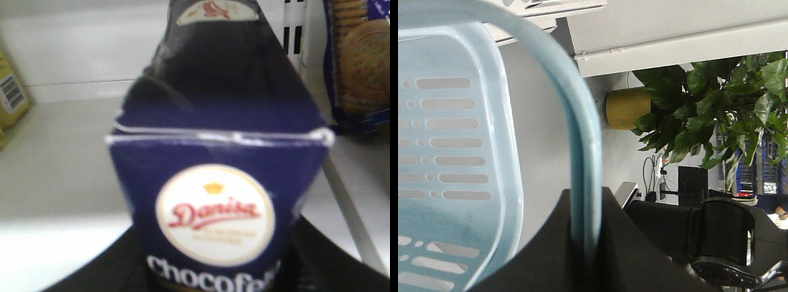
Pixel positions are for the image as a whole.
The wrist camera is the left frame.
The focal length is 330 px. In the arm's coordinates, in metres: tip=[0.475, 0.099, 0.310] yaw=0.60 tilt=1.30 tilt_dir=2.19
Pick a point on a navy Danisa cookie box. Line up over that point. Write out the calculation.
Navy Danisa cookie box: at (216, 215)
Spot straight below the gripper: (218, 221)
Error right in the picture: about 0.003 m
Error up in the picture: about -0.037 m
Picture right, in the arm's axes = (cos(yaw), sin(yaw)) = (cos(0.60), sin(0.60)) = (0.825, 0.565)
Picture up, in the arm's axes = (-sin(yaw), cos(yaw)) = (-0.565, 0.825)
Move = error right * picture right + error up * picture up = 0.003 * (0.825, 0.565) + (-0.037) * (-0.565, 0.825) = (0.023, -0.029) m
Target = tip + move = (0.475, 0.099) + (0.023, -0.029) = (0.498, 0.070) m
Distance to move = sqrt(0.023^2 + (-0.029)^2) = 0.037 m
Already lined up (within 0.02 m)? 0.037 >= 0.02, so no
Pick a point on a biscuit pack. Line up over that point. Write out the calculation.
Biscuit pack: at (372, 59)
Spot straight below the gripper: (218, 221)
Error right in the picture: about 0.105 m
Error up in the picture: about 0.133 m
Picture right, in the arm's axes = (cos(yaw), sin(yaw)) = (cos(0.60), sin(0.60)) = (0.825, 0.565)
Picture up, in the arm's axes = (-sin(yaw), cos(yaw)) = (-0.565, 0.825)
Move = error right * picture right + error up * picture up = 0.105 * (0.825, 0.565) + 0.133 * (-0.565, 0.825) = (0.011, 0.169) m
Target = tip + move = (0.475, 0.099) + (0.011, 0.169) = (0.486, 0.268) m
Distance to move = sqrt(0.011^2 + 0.169^2) = 0.169 m
Already lined up (within 0.02 m)? 0.169 >= 0.02, so no
